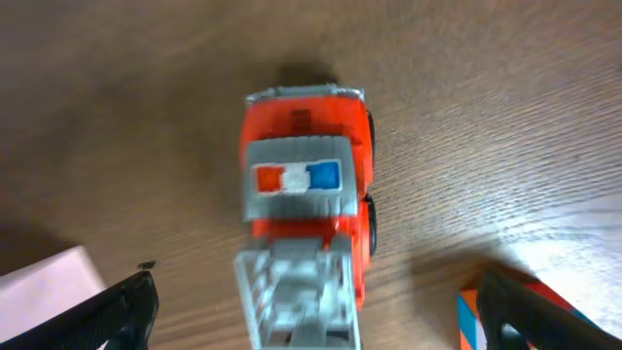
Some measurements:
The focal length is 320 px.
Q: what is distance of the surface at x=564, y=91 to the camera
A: 6.3 inches.
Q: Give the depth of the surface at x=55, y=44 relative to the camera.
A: 6.8 inches.
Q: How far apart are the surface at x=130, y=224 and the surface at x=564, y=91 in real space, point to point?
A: 10.0 inches.
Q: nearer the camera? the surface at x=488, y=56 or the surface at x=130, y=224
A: The surface at x=488, y=56.
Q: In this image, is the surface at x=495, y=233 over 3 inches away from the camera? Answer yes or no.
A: Yes.
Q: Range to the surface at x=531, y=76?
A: 6.3 inches.
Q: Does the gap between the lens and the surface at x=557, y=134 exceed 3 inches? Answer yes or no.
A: Yes.
